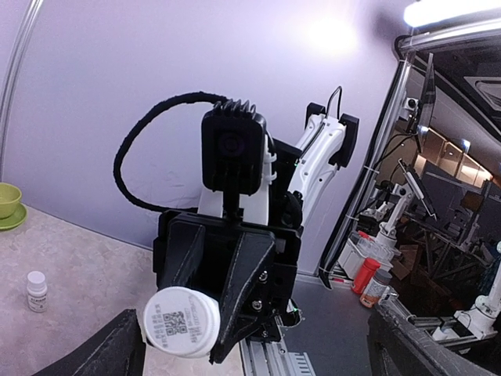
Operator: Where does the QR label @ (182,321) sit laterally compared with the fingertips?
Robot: Left 25 mm
